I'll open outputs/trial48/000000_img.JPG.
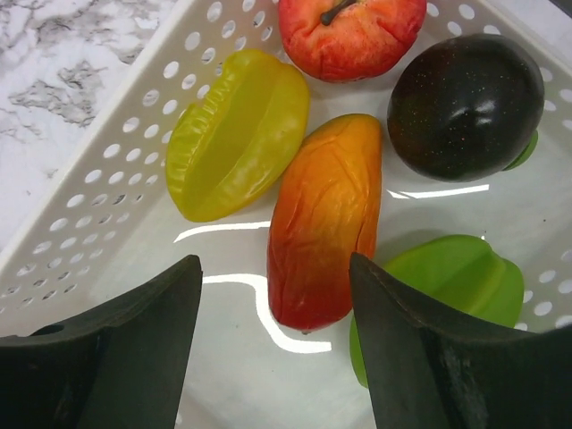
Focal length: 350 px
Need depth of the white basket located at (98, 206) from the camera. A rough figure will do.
Roughly 182 millimeters

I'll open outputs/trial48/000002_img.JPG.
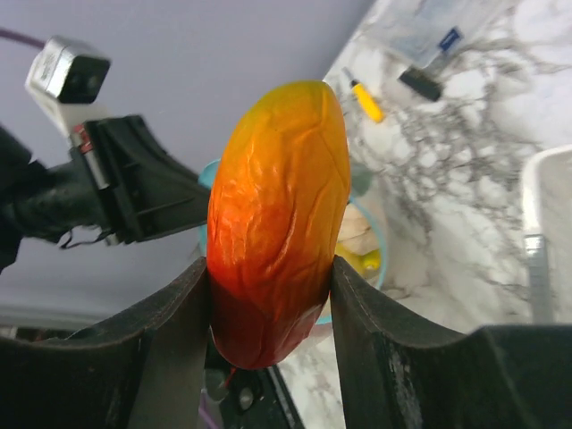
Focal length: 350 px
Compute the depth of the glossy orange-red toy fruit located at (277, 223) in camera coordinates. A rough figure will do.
Roughly 114 millimeters

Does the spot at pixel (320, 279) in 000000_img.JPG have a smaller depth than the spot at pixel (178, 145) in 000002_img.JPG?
Yes

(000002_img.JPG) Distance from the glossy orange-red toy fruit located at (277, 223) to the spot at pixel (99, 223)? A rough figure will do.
Roughly 215 millimeters

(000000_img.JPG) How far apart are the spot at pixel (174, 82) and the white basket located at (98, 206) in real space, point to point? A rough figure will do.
Roughly 76 millimeters

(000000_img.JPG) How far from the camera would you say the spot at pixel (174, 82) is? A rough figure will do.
Roughly 160 millimeters

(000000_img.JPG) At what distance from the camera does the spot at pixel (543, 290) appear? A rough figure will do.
Roughly 171 millimeters

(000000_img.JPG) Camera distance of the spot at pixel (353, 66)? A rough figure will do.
Roughly 152 millimeters

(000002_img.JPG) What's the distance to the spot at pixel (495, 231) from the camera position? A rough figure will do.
Roughly 351 millimeters

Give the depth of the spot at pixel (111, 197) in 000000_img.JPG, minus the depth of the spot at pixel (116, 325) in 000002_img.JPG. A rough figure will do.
109 millimeters

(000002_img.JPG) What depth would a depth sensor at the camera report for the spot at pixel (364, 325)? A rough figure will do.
Roughly 76 millimeters

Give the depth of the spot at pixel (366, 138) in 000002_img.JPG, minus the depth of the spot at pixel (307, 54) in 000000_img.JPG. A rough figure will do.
369 millimeters

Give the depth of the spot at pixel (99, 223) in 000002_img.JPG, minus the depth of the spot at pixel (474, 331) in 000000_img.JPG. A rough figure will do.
205 millimeters

